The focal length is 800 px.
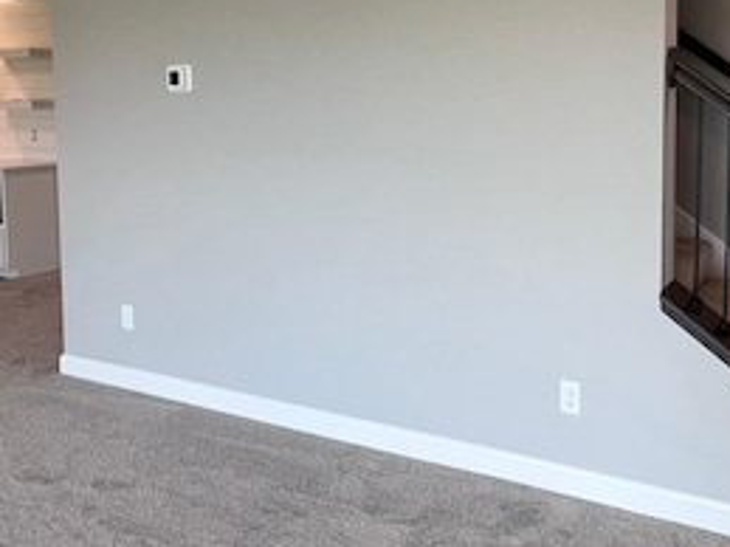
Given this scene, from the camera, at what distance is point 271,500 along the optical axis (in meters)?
3.01

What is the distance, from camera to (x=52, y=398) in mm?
4077

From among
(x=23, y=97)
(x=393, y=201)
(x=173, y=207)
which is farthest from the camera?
(x=23, y=97)

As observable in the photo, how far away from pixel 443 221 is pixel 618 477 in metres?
1.07

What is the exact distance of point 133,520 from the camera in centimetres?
295

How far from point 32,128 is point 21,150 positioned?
0.81 ft

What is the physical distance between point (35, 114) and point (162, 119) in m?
3.89

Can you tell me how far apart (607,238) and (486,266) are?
1.58 feet

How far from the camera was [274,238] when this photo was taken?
3.45 m

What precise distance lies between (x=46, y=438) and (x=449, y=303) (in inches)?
69.9

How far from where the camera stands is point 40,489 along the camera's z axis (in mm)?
3206

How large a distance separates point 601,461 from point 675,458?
0.26 meters

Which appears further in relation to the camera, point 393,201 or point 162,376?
point 162,376

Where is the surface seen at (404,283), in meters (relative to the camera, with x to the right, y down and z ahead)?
(0.17, 0.02, 3.11)

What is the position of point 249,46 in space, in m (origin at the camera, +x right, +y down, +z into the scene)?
(-0.46, -0.95, 3.34)

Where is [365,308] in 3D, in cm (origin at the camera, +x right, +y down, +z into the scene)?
(2, 12, 325)

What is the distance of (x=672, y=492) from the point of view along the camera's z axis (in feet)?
8.67

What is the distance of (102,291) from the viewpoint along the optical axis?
4.17 meters

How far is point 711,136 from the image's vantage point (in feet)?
10.8

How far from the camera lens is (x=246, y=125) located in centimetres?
343

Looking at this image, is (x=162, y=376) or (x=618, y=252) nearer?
(x=618, y=252)

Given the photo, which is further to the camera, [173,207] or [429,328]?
[173,207]

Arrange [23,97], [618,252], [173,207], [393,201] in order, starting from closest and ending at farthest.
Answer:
[618,252] < [393,201] < [173,207] < [23,97]
